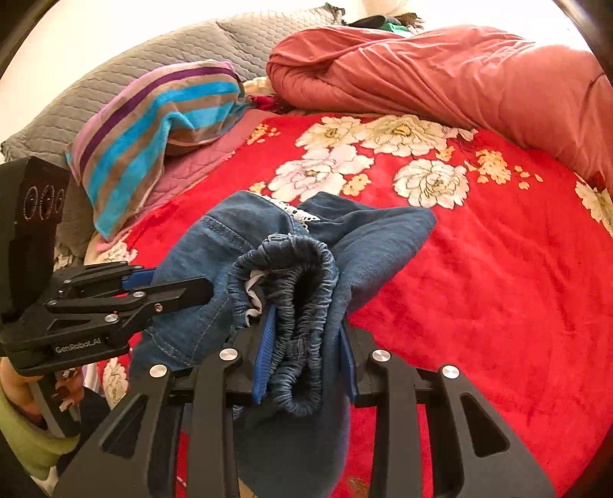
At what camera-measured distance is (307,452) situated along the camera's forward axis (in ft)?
0.28

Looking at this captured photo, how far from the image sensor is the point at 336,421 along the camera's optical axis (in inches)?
3.67

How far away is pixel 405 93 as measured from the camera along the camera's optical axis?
0.37m

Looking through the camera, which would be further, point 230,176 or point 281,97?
point 281,97

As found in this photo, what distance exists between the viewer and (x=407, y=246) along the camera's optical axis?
4.95 inches

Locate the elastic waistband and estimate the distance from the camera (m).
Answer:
[295, 291], 0.119 m

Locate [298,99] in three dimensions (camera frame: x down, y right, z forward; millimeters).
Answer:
(-455, -18, 594)

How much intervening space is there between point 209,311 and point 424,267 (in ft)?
0.60

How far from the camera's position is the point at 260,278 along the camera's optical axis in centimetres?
11.9

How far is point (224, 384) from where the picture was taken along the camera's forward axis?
0.06 metres

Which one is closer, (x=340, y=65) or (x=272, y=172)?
(x=272, y=172)

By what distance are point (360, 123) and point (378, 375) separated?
1.635 ft

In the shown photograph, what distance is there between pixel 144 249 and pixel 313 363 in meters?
0.43

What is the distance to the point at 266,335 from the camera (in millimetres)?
92

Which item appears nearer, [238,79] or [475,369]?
[475,369]

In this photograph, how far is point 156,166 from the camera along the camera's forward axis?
18.27 inches

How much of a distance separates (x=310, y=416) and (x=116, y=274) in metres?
0.16

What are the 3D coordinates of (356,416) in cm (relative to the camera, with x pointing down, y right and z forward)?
(11.5, 3.6, 13.3)
